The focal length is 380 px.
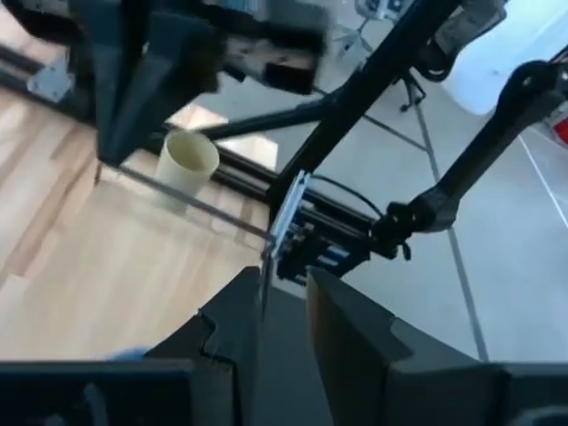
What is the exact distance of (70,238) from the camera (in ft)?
1.169

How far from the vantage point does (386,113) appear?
3542 mm

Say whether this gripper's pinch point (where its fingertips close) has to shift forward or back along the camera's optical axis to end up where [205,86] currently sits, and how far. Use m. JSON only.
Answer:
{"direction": "forward", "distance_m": 0.093}

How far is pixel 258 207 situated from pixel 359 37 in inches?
129.77

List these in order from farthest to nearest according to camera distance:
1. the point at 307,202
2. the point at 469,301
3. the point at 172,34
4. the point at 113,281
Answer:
the point at 469,301 > the point at 307,202 > the point at 113,281 > the point at 172,34

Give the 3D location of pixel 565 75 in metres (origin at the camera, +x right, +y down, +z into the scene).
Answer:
(0.365, -0.180, 0.532)

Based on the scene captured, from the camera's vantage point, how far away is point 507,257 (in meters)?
3.075

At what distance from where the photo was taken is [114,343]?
0.331 metres

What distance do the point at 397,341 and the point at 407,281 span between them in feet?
7.968

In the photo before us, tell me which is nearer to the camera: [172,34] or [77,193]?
[172,34]

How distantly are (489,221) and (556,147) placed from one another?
3009 mm

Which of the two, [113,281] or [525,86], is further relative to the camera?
[525,86]

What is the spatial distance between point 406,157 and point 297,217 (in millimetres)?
2743

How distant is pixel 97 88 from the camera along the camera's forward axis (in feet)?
0.616

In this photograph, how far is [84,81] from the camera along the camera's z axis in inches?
22.99

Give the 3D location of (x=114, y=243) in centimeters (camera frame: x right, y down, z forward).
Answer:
(-17.3, 3.1, 37.6)

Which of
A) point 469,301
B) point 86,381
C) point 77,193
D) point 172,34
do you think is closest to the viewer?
point 86,381

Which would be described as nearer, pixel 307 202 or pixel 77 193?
pixel 77 193

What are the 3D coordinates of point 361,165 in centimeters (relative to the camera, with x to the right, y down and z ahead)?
(55.3, -34.7, 283.9)

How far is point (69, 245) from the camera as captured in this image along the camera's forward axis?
1.156ft

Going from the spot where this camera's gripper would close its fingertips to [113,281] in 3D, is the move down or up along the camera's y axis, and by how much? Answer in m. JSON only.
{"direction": "down", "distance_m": 0.046}

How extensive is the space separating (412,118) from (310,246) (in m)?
3.335

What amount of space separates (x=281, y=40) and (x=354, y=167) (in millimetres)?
2655

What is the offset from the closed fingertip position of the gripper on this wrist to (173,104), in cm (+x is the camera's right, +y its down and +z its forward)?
(-5.8, -7.6, 8.4)

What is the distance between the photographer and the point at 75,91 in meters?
0.589

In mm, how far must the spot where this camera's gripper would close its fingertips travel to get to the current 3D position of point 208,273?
314

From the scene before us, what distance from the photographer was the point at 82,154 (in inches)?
22.96
